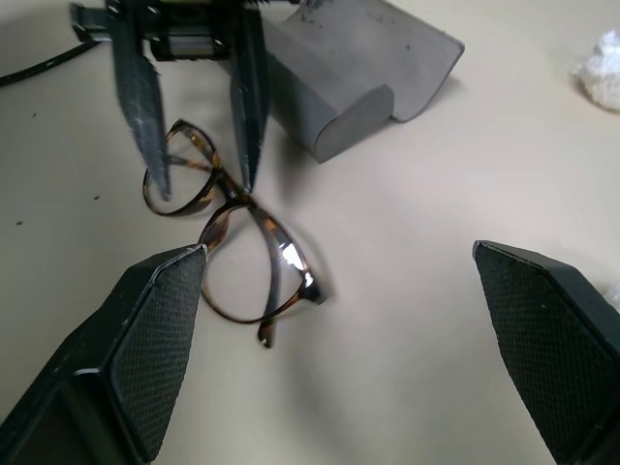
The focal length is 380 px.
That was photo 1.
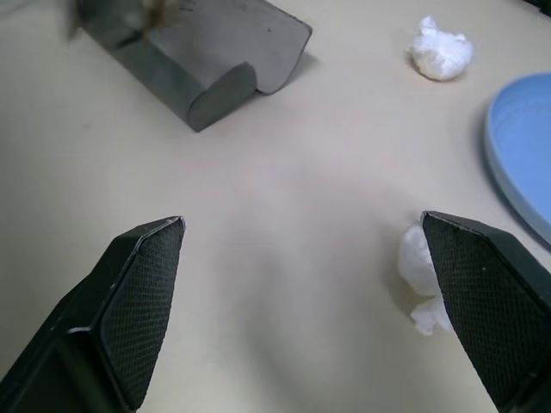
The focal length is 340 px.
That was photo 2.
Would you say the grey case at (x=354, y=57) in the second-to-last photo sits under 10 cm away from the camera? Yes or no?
no

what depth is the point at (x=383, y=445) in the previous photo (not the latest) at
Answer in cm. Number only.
12.6

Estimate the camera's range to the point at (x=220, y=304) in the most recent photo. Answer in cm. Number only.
15.1

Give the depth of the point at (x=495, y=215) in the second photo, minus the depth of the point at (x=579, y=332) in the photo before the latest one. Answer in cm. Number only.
13.5

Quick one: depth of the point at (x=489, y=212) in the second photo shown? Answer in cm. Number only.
19.8

